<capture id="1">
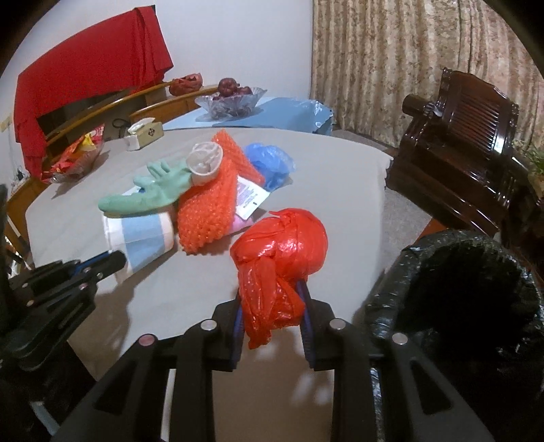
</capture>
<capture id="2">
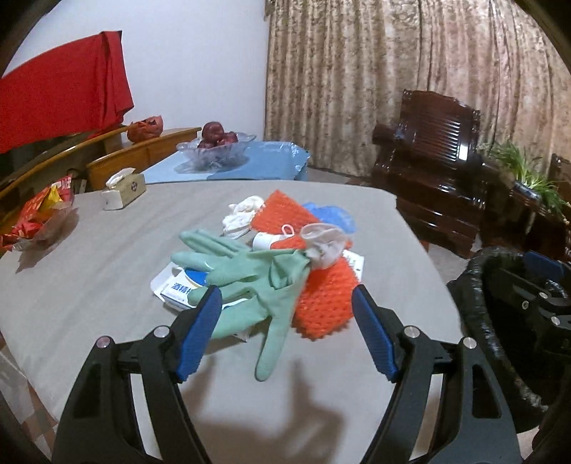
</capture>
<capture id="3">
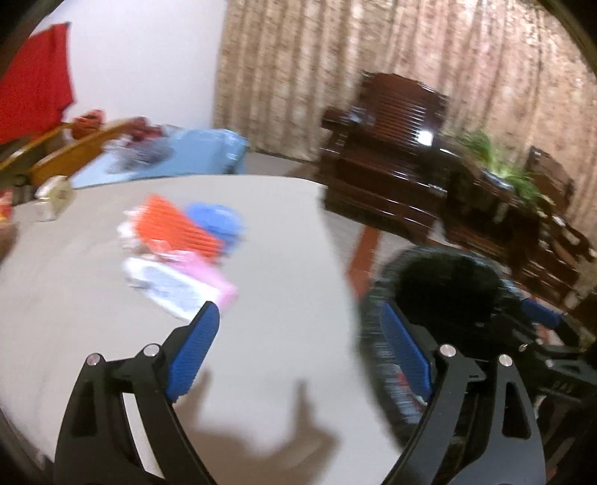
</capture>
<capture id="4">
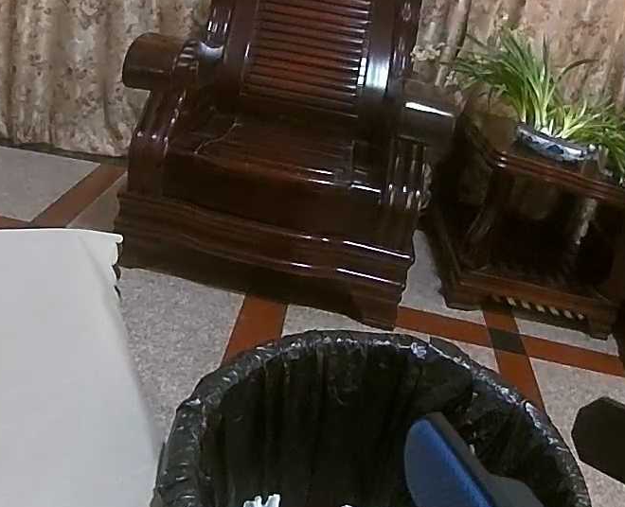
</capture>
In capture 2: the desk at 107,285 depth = 9.2 inches
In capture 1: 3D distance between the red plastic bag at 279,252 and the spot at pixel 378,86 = 87.5 inches
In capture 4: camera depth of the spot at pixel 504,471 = 19.2 inches
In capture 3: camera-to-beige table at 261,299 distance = 10.0 inches
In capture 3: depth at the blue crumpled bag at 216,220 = 11.1 inches
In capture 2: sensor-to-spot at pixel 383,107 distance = 64.4 inches
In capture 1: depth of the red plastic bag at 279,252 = 4.0 inches
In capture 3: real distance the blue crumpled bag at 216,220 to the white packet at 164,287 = 4.3 inches
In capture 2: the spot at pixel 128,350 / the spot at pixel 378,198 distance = 20.4 inches
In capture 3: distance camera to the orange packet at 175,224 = 10.1 inches
